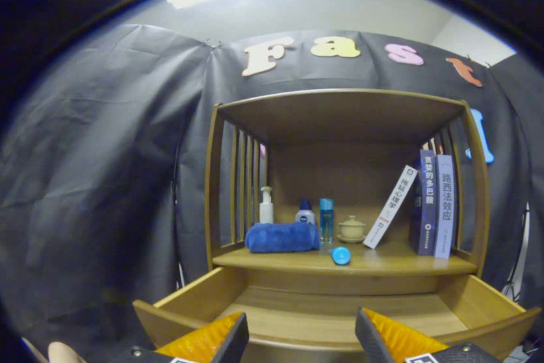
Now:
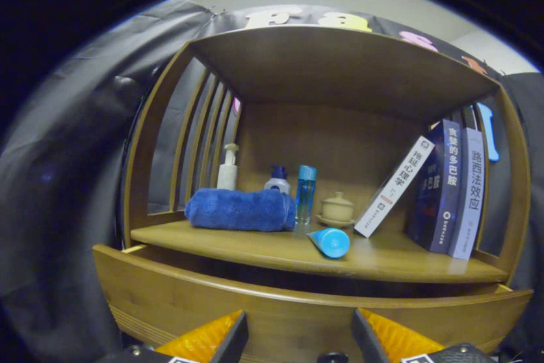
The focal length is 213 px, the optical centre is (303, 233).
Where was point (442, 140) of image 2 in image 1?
[420, 168]
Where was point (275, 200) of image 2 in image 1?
[304, 230]
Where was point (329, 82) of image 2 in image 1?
[330, 128]
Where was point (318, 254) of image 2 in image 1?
[333, 263]
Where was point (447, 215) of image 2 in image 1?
[428, 226]
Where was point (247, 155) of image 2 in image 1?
[277, 190]
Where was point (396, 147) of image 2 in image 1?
[393, 170]
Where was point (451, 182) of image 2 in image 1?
[429, 201]
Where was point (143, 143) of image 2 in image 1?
[209, 199]
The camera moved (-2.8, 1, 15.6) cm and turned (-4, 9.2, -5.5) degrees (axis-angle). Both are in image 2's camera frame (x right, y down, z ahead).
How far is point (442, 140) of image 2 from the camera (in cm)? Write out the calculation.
Match in image 1: (420, 168)
Lens distortion: too large to triangulate
Estimated depth ≈ 27.6 cm
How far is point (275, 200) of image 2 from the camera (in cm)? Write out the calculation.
Match in image 1: (304, 230)
Lens distortion: too large to triangulate
Estimated depth ≈ 31.7 cm
